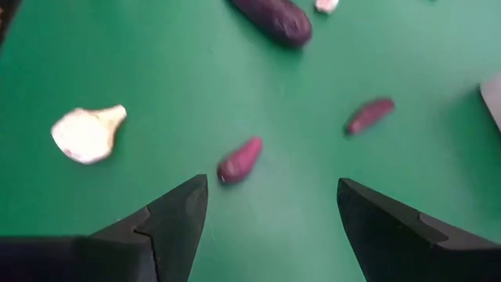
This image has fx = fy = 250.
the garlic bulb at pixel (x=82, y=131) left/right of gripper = left
